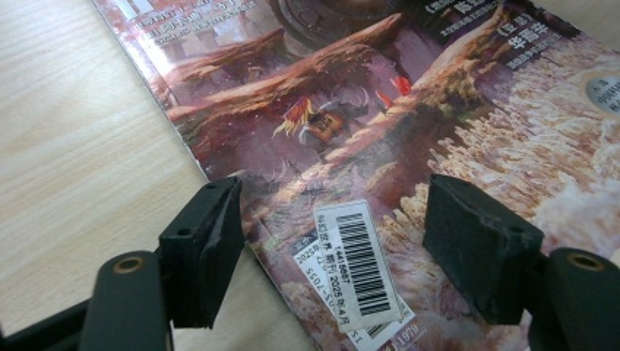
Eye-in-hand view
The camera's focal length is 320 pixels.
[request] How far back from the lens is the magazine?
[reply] It's roughly 0.129 meters from the lens.
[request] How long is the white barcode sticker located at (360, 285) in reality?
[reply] It comes to about 0.039 meters.
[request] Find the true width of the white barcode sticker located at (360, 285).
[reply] Around 0.017 meters across.
